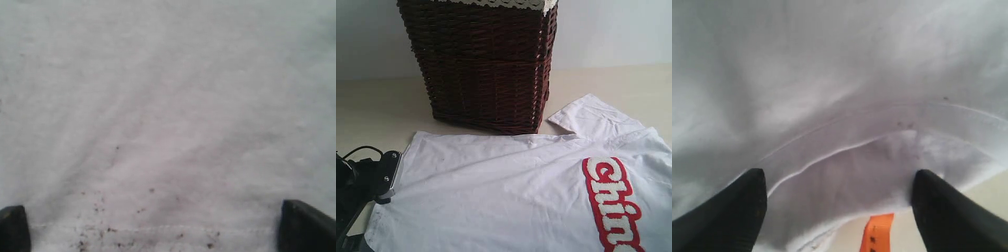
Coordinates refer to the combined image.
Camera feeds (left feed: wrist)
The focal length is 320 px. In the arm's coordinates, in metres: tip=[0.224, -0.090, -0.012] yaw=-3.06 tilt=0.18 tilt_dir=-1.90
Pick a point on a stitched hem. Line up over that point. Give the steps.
Stitched hem: at (156, 250)
Going straight down, the gripper lands at: (153, 226)
Offset right in the image ≈ 0.001 m
Offset up in the image ≈ -0.009 m
Image right, in the arm's axes = (cos(yaw), sin(yaw)) = (cos(-3.06), sin(-3.06)) = (-0.997, -0.082)
Image up, in the arm's axes = (-sin(yaw), cos(yaw)) = (0.082, -0.997)
Move = offset right × image right + offset up × image up = 0.001 × (-0.997, -0.082) + (-0.009) × (0.082, -0.997) = (-0.002, 0.009) m
Target = tip + move = (0.224, -0.090) + (-0.002, 0.009) = (0.222, -0.081) m
Distance to move = √((-0.002)² + 0.009²) = 0.009 m
Lined up before the move (within 0.02 m)? 0.009 < 0.02, so yes
